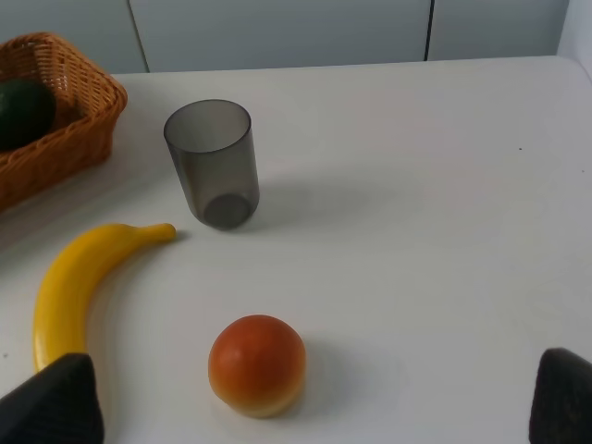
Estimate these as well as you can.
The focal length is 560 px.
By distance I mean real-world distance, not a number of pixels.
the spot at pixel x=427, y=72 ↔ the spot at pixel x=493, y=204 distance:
8.5 inches
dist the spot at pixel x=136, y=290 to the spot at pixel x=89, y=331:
1.9 inches
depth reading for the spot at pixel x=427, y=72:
25.4 inches
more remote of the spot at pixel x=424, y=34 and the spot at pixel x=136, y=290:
the spot at pixel x=424, y=34
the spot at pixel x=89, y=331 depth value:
17.0 inches
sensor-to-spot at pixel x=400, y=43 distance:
31.5 inches
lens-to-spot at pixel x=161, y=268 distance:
18.6 inches
